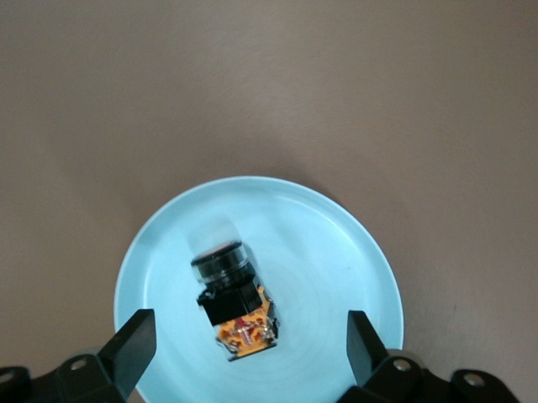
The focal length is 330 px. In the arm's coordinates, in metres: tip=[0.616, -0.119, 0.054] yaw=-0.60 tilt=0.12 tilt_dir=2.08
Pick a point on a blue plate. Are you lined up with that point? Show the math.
Blue plate: pixel (320, 264)
Spot straight below the gripper: (261, 304)
Offset right in the image ~ 0.036 m
Offset up in the image ~ 0.021 m
Image right, in the arm's axes = (cos(yaw), sin(yaw)) = (cos(-0.60), sin(-0.60)) = (0.825, -0.565)
Image up, in the arm's axes = (-sin(yaw), cos(yaw)) = (0.565, 0.825)
Move = offset right * image right + offset up * image up = 0.036 * (0.825, -0.565) + 0.021 * (0.565, 0.825) = (0.042, -0.003) m
Target = tip + move = (0.616, -0.119) + (0.042, -0.003) = (0.658, -0.122) m
Length of the move = sqrt(0.042**2 + (-0.003)**2) = 0.042 m
Lined up (within 0.02 m)? 0.042 >= 0.02, so no
